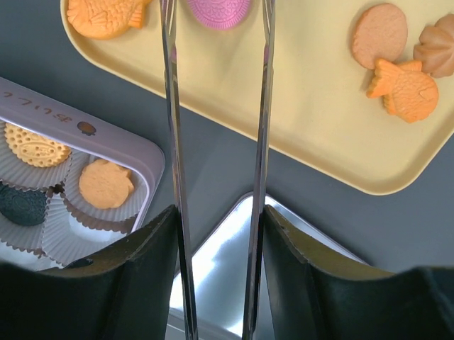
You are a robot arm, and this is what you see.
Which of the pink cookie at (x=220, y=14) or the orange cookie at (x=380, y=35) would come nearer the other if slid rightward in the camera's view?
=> The pink cookie
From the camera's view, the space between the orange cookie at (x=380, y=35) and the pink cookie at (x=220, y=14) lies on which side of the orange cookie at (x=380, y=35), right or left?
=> Left
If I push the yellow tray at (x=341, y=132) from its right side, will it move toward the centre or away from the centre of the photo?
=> Toward the centre
